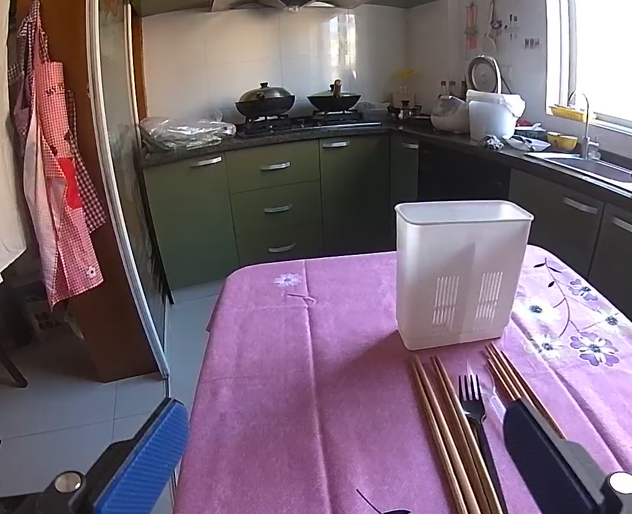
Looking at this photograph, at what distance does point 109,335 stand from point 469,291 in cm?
136.2

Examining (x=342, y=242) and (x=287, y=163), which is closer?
(x=287, y=163)

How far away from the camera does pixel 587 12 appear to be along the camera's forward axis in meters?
1.193

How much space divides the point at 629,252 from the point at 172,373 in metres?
1.672

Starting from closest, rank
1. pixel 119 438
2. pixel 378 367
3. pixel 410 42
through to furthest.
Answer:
1. pixel 378 367
2. pixel 119 438
3. pixel 410 42

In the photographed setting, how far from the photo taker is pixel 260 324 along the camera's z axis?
0.493 metres

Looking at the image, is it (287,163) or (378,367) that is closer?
(378,367)

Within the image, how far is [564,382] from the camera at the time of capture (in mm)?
336

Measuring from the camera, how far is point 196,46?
1.935 metres

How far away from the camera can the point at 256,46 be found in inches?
80.64

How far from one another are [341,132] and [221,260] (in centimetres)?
90.2

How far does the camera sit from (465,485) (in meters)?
0.249

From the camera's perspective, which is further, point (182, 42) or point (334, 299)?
point (182, 42)

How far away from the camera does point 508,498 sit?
23.0cm

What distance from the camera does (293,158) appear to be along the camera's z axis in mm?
1857

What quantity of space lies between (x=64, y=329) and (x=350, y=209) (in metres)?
1.735

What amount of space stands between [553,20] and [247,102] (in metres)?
1.618

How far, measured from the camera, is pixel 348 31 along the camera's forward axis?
7.149 feet

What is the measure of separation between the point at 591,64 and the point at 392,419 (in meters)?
1.908

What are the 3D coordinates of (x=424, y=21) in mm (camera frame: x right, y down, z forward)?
(672, -1576, 2096)

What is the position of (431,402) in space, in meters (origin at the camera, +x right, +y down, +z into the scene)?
(0.113, 0.141, 0.339)

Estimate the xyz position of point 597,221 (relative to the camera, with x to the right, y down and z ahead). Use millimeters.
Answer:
(789, -123, 863)

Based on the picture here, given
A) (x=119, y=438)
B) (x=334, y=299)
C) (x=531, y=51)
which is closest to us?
(x=334, y=299)
